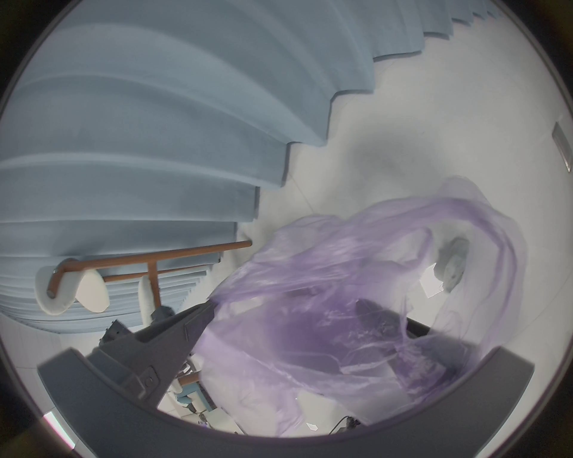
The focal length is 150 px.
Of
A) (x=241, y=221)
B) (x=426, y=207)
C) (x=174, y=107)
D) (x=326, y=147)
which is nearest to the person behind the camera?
(x=174, y=107)

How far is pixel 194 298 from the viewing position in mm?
1204

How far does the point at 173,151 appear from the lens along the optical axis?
228mm

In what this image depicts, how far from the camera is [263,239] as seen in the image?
59.9cm

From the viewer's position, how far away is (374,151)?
0.32 m

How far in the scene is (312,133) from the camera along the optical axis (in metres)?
0.35

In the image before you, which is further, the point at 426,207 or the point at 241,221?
the point at 241,221

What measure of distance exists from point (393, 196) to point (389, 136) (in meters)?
0.15

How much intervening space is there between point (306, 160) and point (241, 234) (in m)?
0.42

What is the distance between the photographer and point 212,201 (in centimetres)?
43.9

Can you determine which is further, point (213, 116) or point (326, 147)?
point (326, 147)

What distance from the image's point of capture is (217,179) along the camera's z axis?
1.447 feet

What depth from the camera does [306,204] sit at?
1.522 feet

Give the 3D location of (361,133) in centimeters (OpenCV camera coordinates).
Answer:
(19.5, -24.6, 33.3)

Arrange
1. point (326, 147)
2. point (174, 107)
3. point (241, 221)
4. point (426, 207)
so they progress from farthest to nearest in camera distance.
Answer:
point (241, 221), point (326, 147), point (426, 207), point (174, 107)

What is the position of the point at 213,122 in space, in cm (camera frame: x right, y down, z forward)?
(-15.0, -22.1, 26.3)

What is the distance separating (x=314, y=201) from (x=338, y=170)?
0.364ft

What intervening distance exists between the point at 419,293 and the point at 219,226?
69.4cm

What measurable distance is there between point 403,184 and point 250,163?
1.205 ft

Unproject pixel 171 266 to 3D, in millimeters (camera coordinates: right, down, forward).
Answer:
(-547, 177, 627)

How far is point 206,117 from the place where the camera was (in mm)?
248

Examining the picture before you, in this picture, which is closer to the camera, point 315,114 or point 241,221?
point 315,114

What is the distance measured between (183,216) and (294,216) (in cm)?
32.7
